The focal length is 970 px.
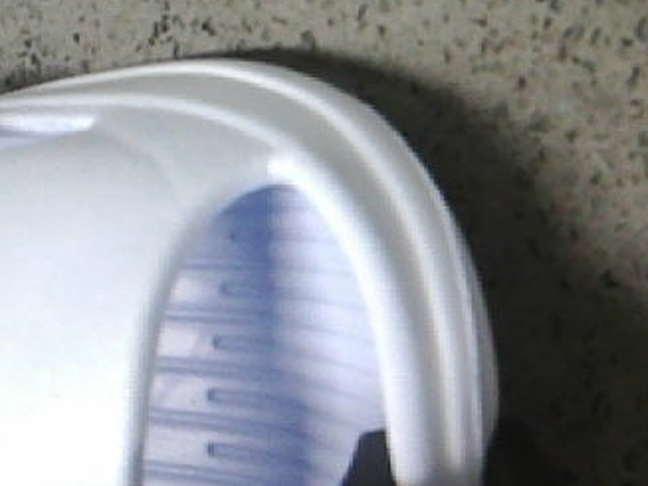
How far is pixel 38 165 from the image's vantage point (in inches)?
5.71

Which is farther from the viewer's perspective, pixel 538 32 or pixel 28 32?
pixel 28 32

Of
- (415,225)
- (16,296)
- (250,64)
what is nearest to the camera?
(415,225)

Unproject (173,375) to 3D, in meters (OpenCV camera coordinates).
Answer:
(-0.022, 0.020, 0.151)

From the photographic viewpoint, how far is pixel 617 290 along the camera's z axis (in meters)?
0.128

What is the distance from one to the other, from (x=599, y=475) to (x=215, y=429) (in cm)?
5.7

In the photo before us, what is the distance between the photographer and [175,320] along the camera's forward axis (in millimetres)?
150

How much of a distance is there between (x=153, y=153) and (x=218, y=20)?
4.1cm

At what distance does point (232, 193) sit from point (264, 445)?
39mm

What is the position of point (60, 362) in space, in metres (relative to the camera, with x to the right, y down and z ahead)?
(-0.033, 0.015, 0.130)

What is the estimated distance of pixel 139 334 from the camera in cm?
12.7

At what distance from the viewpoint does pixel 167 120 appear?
5.60 inches

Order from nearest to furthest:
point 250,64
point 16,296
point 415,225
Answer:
point 415,225 < point 16,296 < point 250,64

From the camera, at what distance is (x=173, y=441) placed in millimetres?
151

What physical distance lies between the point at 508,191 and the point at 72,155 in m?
0.062

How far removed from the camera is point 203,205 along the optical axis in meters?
0.131

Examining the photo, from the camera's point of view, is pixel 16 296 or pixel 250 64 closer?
pixel 16 296

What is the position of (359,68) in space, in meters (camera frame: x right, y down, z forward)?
(0.006, -0.027, 0.153)

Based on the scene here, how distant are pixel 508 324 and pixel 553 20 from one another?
0.043 meters

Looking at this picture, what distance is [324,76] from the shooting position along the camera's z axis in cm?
15.7

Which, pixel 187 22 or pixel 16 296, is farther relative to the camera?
pixel 187 22

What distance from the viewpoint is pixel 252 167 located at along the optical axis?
13.0 cm
